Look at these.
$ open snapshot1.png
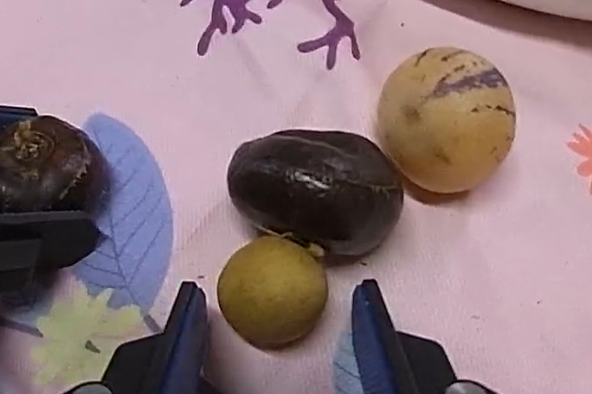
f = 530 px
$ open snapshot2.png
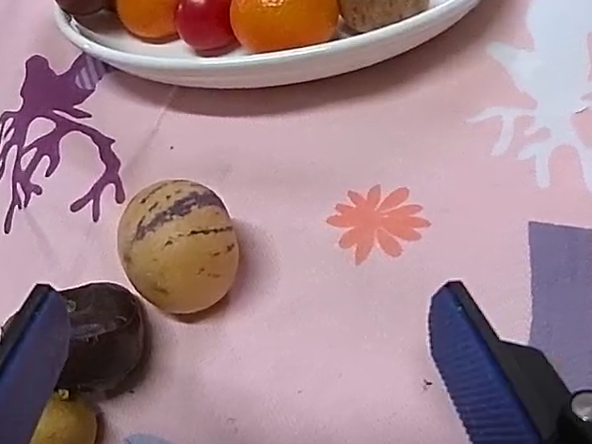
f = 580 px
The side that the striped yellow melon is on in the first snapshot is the right.
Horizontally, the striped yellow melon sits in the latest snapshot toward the left.
